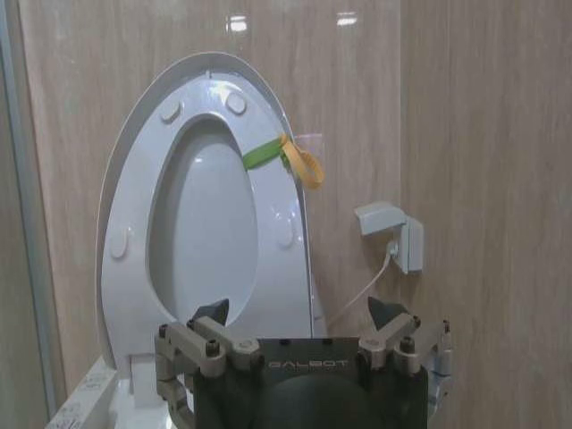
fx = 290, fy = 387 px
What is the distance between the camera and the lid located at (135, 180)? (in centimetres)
Close to 52.7 centimetres.
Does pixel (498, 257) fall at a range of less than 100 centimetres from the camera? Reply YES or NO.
YES
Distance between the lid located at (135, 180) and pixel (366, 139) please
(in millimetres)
About 578 millimetres apart.
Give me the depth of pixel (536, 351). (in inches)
Approximately 16.7 inches.
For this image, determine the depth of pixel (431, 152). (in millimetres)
Roughly 723 millimetres from the viewpoint.
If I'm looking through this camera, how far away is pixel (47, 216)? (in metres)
Estimated at 0.829 metres.
